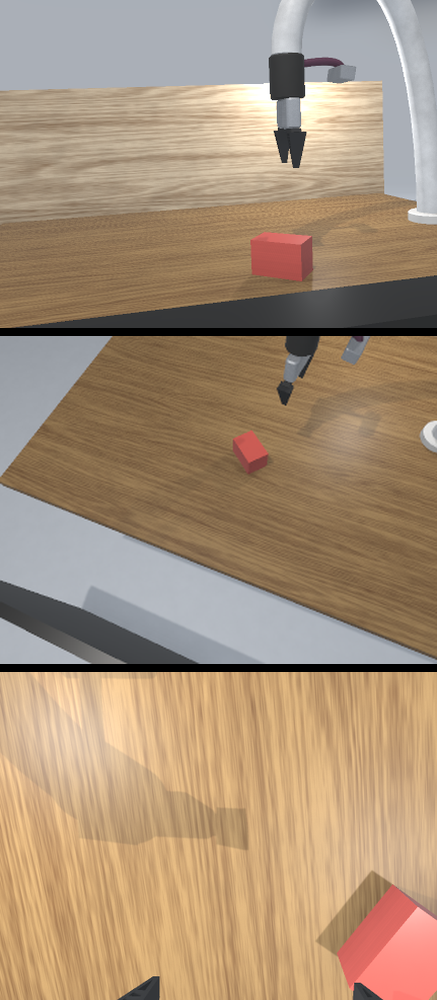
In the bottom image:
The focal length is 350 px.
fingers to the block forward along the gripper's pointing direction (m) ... 0.098
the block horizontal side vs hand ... right
